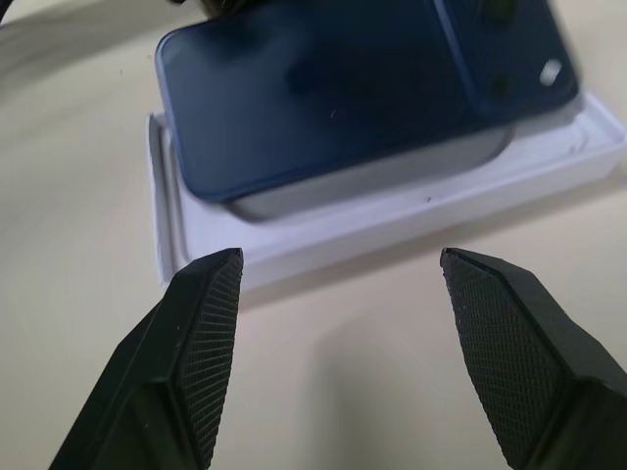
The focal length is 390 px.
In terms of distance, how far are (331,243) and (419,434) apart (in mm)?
69

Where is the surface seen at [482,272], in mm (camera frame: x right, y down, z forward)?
(36, 8, 81)

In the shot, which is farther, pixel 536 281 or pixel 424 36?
pixel 424 36

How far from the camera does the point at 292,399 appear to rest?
0.120 metres

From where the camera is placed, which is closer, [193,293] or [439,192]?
[193,293]

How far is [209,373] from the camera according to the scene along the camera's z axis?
7.0 centimetres

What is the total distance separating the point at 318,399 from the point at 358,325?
2.7cm

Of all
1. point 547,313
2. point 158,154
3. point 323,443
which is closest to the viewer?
point 547,313

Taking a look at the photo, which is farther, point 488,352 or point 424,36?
point 424,36

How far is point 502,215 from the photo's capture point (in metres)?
0.142

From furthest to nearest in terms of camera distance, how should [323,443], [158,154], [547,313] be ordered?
1. [158,154]
2. [323,443]
3. [547,313]

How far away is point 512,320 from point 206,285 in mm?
57

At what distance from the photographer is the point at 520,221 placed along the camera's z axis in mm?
141

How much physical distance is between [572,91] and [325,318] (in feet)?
0.426

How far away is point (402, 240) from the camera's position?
14.3 centimetres

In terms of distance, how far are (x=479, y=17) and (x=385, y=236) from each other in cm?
9.2

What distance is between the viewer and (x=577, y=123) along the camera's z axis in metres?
0.156

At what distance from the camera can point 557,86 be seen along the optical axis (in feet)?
0.485

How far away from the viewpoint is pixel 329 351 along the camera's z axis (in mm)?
127

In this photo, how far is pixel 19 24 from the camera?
0.288 meters

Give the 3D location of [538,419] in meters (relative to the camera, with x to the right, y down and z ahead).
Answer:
(0.037, 0.030, 0.062)

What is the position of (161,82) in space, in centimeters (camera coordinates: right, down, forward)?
(-5.9, -6.1, 15.4)
